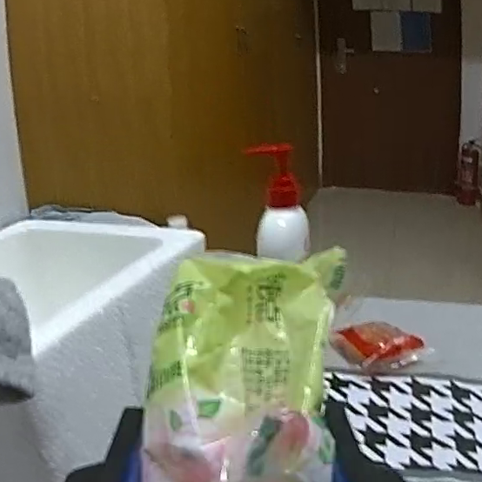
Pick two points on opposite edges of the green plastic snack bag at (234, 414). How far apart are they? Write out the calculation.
Actual size ≈ 3.5 cm
Edges: (145, 410), (324, 419)
Size in pixels = √((324 − 145)² + (419 − 410)²) = 179 px
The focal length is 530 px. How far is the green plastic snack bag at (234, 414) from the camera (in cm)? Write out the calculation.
Distance from the camera = focal length × actual size / size in pixels = 530 × 3.5 / 179 = 10.4 cm
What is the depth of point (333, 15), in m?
3.445
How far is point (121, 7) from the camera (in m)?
1.381
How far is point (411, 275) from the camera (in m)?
2.480
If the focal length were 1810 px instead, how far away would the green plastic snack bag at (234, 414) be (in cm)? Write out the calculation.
Distance from the camera = focal length × actual size / size in pixels = 1810 × 3.5 / 179 = 35.4 cm
